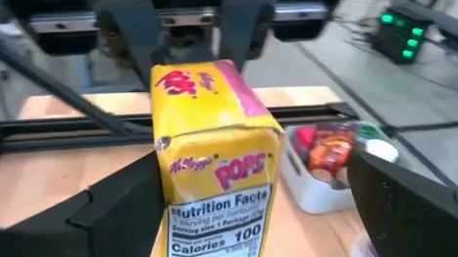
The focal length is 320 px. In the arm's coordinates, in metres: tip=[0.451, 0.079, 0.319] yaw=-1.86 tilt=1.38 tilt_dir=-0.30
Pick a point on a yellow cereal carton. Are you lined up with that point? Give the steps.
Yellow cereal carton: at (218, 131)
Where the gripper would land if lowered straight down: (263, 164)
Offset right in the picture ≈ -0.017 m
Offset up in the picture ≈ -0.005 m (measured in the arm's xy plane; from this camera angle, the point appears above the landing spot)
Picture right, in the arm's axes = (cos(yaw), sin(yaw)) = (cos(-1.86), sin(-1.86)) = (-0.285, -0.958)
Picture up, in the arm's axes = (-sin(yaw), cos(yaw)) = (0.958, -0.285)
Move = offset right * picture right + offset up * picture up = -0.017 * (-0.285, -0.958) + (-0.005) * (0.958, -0.285) = (0.000, 0.018) m
Target = tip + move = (0.451, 0.079) + (0.000, 0.018) = (0.451, 0.097) m
Length of the move = sqrt(0.000^2 + 0.018^2) = 0.018 m
Lined up (within 0.02 m)? 0.018 < 0.02, so yes
